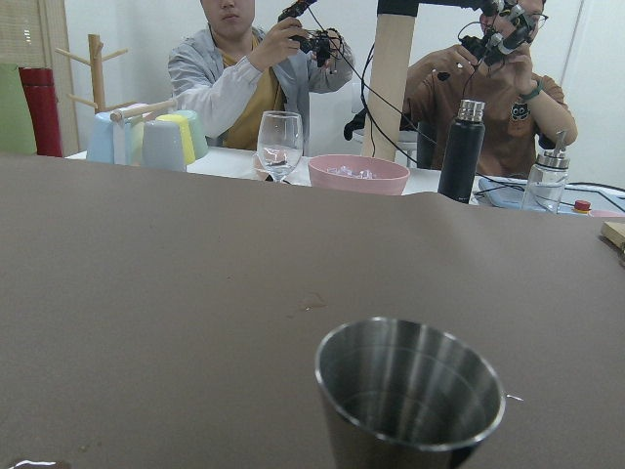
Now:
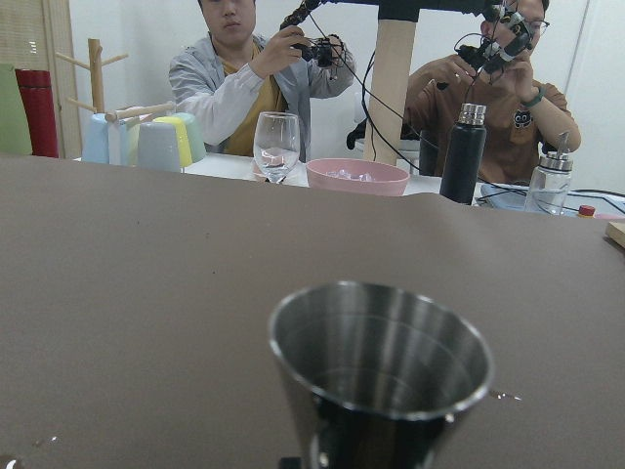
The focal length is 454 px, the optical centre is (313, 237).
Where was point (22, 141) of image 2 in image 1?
[27, 140]
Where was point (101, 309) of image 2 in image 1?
[125, 316]
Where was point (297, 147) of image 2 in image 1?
[300, 145]
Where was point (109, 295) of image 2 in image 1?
[132, 302]
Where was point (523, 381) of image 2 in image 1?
[525, 383]
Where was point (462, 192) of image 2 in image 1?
[461, 189]
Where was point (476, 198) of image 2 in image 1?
[474, 193]
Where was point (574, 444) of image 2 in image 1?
[573, 442]
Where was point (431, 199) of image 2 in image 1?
[432, 199]
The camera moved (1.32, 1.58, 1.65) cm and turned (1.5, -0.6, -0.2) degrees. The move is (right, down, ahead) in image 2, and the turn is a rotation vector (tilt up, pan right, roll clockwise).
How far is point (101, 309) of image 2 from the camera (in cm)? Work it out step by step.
In image 1: (125, 316)
Lens distortion: small
Without the rotation = (125, 316) rotated by (-1.5, 0.6, 0.2) degrees = (129, 327)
Disparity in x = 129 - 101 = 28 px
Pixels from centre = 129 - 313 = -184 px
Depth = (focal length * move right - pixels from centre * move ahead) / disparity = (454 * 1.32 - (-184) * 1.65) / 28 = (599.28 - (-303.6)) / 28 = 902.88 / 28 = 32.2 cm
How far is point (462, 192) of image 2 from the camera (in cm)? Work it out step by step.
In image 1: (461, 189)
Lens distortion: small
Without the rotation = (461, 189) rotated by (-1.5, 0.6, 0.2) degrees = (466, 201)
Disparity in y = 201 - 192 = 9 px, too small to triangulate
Depth by eye ~ 95.6 cm
